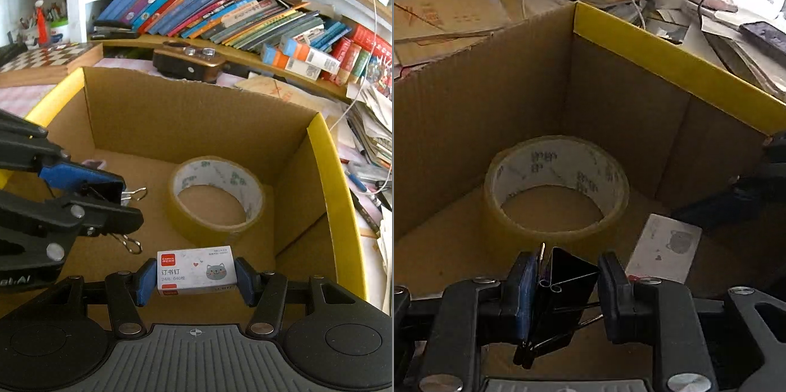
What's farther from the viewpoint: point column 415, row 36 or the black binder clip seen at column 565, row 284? Point column 415, row 36
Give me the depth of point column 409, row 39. About 40.3 cm
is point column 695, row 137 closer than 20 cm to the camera No
